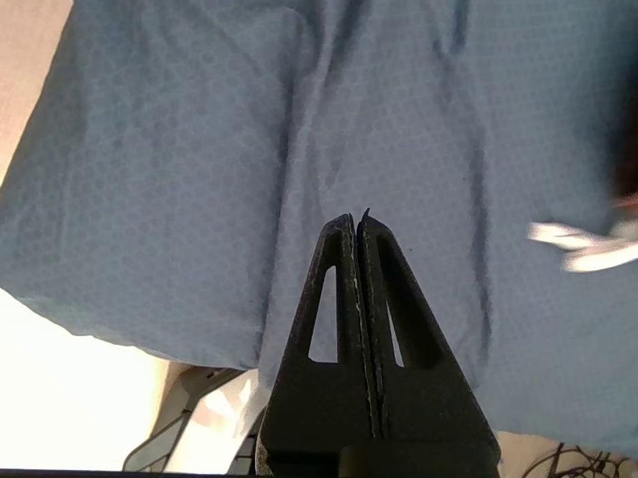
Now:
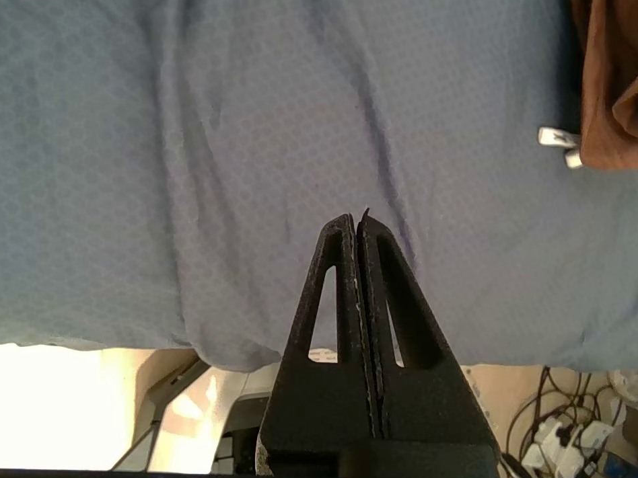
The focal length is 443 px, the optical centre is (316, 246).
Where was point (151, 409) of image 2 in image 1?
[183, 397]
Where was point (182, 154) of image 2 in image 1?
[294, 207]
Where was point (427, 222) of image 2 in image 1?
[507, 297]
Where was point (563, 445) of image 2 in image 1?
out of view
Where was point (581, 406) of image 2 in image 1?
[600, 472]
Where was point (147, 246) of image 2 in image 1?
[243, 286]
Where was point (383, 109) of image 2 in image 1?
[490, 183]
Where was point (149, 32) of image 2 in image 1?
[288, 87]
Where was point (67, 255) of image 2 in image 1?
[169, 282]
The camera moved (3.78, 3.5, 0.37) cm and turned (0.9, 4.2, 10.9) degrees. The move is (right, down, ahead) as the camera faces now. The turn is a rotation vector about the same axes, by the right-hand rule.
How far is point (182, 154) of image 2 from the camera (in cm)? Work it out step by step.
Match in image 1: (294, 207)
Lens distortion: small
Corrected for the turn = (294, 207) rotated by (-0.9, -4.2, -10.9) degrees = (255, 222)
Shift in x = 255 − 182 = 73 px
Pixels from centre = 255 − 316 = -61 px
Depth = (focal length × move right − pixels from centre × move ahead) ÷ shift = (443 × 3.78 − (-61) × 0.37) ÷ 73 = (1674.54 − (-22.57)) ÷ 73 = 1697.11 ÷ 73 = 23.2 cm
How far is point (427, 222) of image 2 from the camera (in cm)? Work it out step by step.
Match in image 1: (507, 297)
Lens distortion: small
Corrected for the turn = (507, 297) rotated by (-0.9, -4.2, -10.9) degrees = (477, 269)
Shift in x = 477 − 427 = 50 px
Pixels from centre = 477 − 316 = 161 px
Depth = (focal length × move right − pixels from centre × move ahead) ÷ shift = (443 × 3.78 − 161 × 0.37) ÷ 50 = (1674.54 − 59.57) ÷ 50 = 1614.97 ÷ 50 = 32.3 cm
